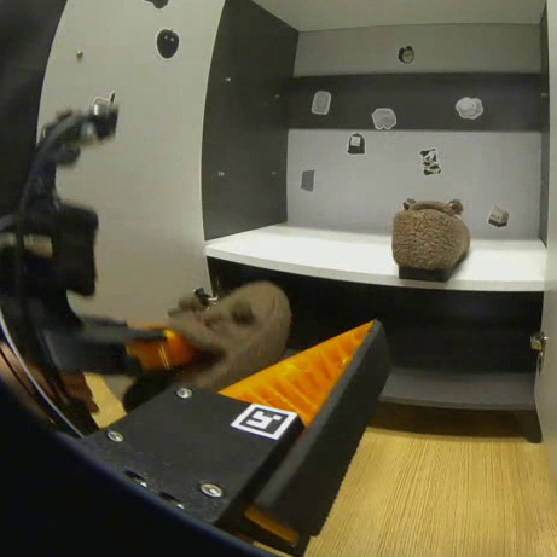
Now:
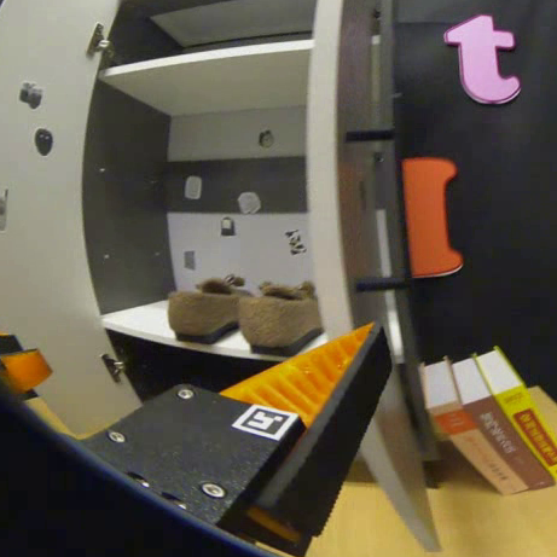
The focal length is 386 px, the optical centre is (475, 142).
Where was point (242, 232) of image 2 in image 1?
[371, 150]
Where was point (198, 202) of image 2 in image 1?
[325, 118]
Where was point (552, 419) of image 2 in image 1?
out of view
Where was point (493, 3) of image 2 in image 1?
out of view
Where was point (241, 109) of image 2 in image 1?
[382, 26]
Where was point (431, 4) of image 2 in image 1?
out of view
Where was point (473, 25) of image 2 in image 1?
out of view
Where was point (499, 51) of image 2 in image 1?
out of view
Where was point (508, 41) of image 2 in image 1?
out of view
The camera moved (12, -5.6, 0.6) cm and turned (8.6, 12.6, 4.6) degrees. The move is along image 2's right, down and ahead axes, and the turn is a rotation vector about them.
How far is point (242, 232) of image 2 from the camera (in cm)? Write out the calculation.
Match in image 1: (371, 150)
Lens distortion: too large to triangulate
Depth by eye ≈ 63.7 cm
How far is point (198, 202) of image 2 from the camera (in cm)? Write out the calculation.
Match in image 1: (325, 118)
Lens distortion: too large to triangulate
Depth by eye ≈ 62.8 cm
